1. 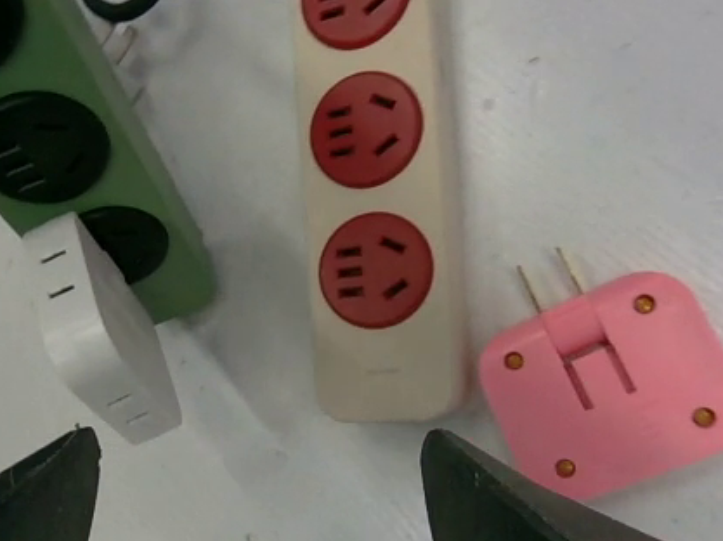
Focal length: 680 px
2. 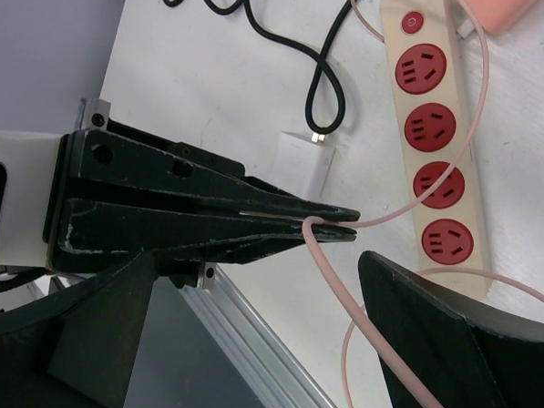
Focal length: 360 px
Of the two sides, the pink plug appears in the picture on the right.
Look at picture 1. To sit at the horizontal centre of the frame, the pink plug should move left.
